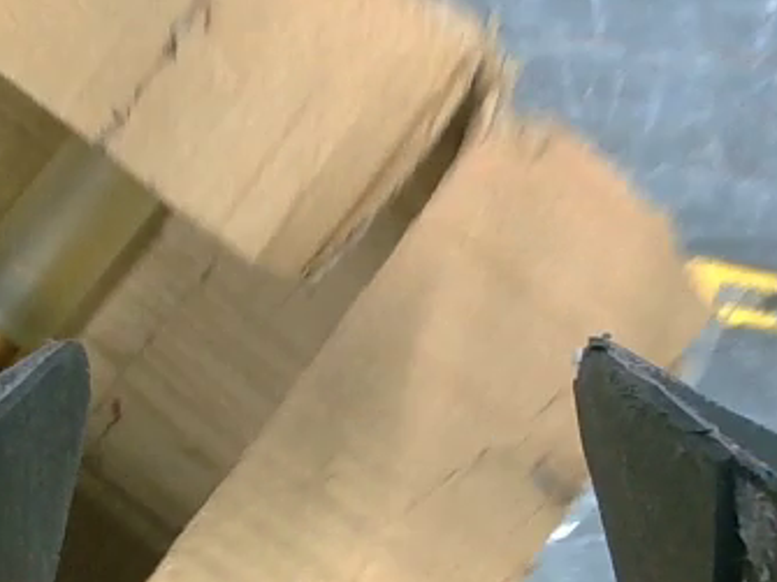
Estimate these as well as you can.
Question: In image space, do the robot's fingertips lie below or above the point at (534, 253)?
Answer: Below

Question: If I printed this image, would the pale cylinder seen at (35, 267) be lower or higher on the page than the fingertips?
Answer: Higher

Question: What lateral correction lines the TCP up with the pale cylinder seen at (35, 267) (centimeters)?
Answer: Left by 11.4 cm

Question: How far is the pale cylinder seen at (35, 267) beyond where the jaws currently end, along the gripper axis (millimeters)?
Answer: 138 mm

